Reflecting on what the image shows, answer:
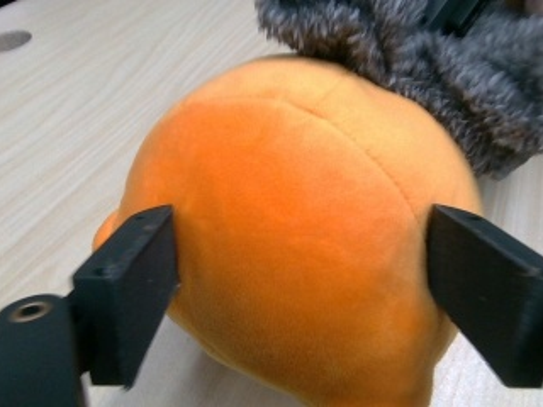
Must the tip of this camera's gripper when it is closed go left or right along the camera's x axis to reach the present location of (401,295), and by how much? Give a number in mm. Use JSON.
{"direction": "right", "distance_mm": 21}

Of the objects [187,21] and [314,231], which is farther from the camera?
[187,21]

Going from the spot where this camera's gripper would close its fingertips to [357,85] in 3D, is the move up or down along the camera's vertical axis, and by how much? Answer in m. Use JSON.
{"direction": "up", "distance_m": 0.043}

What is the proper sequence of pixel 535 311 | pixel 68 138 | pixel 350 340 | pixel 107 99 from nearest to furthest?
pixel 535 311, pixel 350 340, pixel 68 138, pixel 107 99

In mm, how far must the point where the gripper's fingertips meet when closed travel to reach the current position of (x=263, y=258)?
31

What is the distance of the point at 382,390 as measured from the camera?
0.274 feet

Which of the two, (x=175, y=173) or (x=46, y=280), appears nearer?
(x=175, y=173)

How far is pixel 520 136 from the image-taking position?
4.87 inches

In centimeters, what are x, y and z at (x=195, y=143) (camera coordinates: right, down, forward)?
(-1.9, -1.5, 9.3)

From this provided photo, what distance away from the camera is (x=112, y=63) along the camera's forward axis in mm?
335

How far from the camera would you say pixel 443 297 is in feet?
0.28

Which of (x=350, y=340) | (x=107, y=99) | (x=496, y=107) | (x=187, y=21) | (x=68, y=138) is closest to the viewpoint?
(x=350, y=340)

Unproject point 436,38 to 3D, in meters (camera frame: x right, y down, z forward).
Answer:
(0.058, -0.058, 0.128)

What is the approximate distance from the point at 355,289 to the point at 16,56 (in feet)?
1.36

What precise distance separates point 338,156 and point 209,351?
0.06 m

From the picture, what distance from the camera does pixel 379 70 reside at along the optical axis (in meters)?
0.12

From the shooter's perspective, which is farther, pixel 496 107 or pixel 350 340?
pixel 496 107

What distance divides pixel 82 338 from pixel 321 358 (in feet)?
0.17

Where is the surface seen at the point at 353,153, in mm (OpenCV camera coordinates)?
(19, -11, 85)

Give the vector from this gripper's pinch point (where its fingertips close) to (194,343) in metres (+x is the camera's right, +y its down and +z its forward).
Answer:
(-0.044, 0.056, 0.053)

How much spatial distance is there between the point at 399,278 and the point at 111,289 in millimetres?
61

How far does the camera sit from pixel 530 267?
0.210 feet

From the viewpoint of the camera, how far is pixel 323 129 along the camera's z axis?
86 mm

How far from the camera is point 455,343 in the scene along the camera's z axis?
6.34 inches

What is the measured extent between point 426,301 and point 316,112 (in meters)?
0.05

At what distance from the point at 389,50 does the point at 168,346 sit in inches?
5.93

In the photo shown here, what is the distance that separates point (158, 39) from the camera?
1.186 ft
